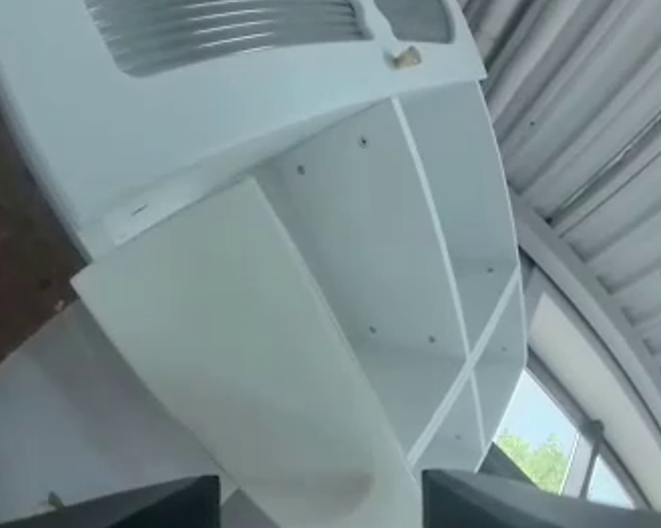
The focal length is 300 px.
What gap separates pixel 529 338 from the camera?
145.8 centimetres

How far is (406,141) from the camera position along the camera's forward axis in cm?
32.8

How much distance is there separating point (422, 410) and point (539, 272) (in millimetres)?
1327

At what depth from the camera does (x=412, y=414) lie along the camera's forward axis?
380 millimetres

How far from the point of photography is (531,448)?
1.198 m

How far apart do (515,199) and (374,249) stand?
1300mm

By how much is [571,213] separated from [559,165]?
24.2cm

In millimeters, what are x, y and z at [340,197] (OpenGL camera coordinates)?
(15, 95, -435)

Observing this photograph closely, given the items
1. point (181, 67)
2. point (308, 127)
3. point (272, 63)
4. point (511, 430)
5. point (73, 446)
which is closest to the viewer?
point (181, 67)

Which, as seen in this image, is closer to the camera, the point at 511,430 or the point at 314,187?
the point at 314,187

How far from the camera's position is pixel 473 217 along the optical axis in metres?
0.635

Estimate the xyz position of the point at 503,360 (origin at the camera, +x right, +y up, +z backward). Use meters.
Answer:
(0.466, -0.244, -0.727)

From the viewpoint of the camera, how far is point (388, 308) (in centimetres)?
49.0

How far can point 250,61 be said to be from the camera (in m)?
0.184

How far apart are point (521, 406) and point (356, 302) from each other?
1388 mm

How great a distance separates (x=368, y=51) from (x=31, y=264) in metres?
0.739

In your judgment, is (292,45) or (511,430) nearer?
(292,45)

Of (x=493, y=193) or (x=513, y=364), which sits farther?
(x=513, y=364)

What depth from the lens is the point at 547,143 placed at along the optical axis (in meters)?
1.239

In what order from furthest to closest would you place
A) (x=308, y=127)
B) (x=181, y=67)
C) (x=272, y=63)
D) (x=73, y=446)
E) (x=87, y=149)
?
(x=73, y=446)
(x=308, y=127)
(x=272, y=63)
(x=181, y=67)
(x=87, y=149)

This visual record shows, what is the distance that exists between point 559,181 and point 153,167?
1.686 metres

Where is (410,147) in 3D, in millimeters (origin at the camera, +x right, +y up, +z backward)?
(89, 130, -331)

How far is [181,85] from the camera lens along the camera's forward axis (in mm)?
155
